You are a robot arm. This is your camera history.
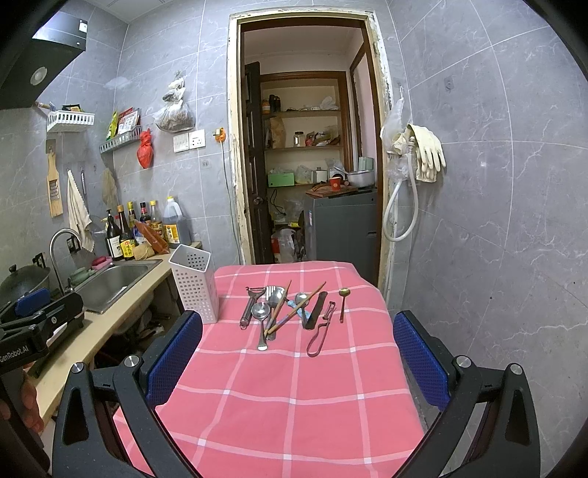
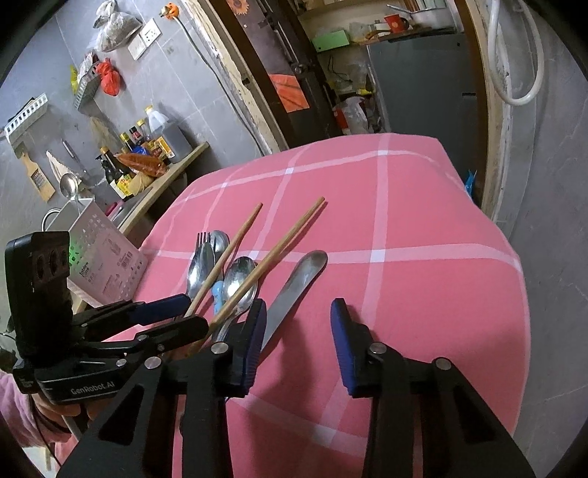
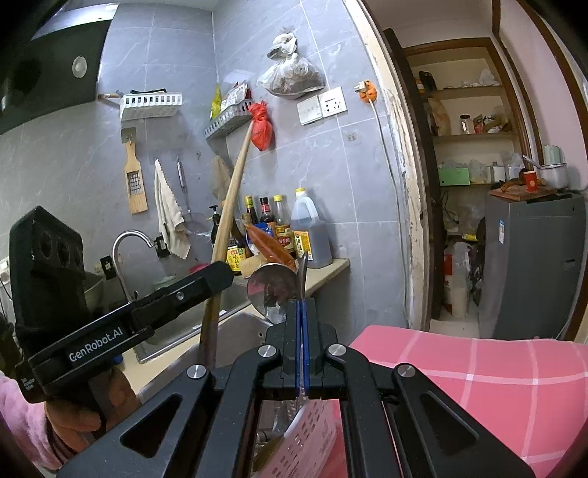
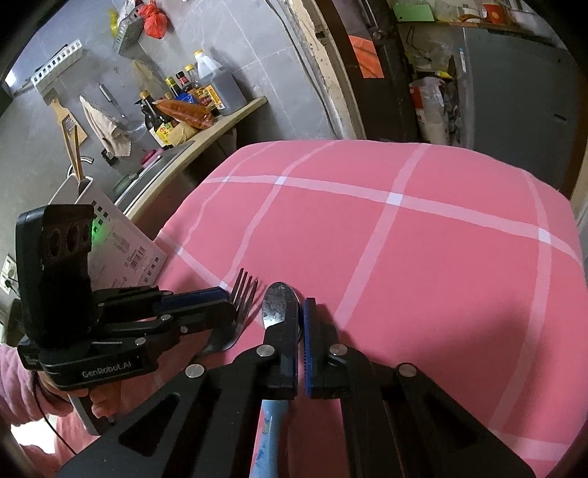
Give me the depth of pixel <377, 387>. 5.7 cm
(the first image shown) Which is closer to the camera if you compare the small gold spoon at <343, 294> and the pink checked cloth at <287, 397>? The pink checked cloth
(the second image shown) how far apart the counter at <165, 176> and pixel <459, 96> 113.8 cm
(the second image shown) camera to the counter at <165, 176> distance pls 62.9 cm
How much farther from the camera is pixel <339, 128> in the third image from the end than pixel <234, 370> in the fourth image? 125.2 cm
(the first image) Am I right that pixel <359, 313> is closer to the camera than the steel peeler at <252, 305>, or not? Yes
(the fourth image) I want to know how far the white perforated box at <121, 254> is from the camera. 19.1 cm
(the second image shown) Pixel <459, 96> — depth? 55.9 cm
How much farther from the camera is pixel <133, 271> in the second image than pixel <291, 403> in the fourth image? 16.9 cm
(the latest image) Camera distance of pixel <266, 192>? 19.6 cm
